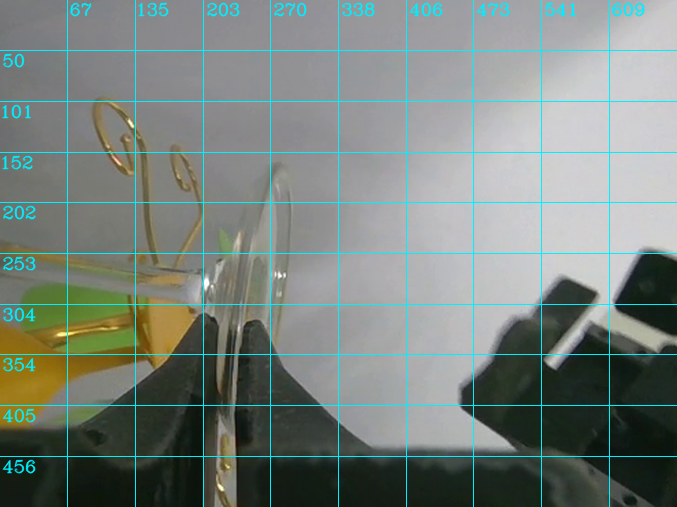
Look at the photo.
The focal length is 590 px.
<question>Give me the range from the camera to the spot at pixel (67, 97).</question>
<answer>Roughly 0.640 meters.</answer>
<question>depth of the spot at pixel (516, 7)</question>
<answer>Roughly 0.657 meters.</answer>
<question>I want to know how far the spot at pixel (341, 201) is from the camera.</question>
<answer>Roughly 0.684 meters.</answer>
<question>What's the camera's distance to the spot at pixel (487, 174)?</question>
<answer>Roughly 0.690 meters.</answer>
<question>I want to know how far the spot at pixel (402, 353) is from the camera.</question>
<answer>Roughly 0.726 meters.</answer>
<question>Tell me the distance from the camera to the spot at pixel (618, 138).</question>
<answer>Roughly 0.693 meters.</answer>
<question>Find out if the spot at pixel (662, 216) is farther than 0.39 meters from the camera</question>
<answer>Yes.</answer>
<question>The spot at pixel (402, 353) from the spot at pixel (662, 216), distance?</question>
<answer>Roughly 0.328 meters.</answer>
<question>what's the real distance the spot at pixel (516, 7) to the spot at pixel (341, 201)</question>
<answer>Roughly 0.276 meters.</answer>
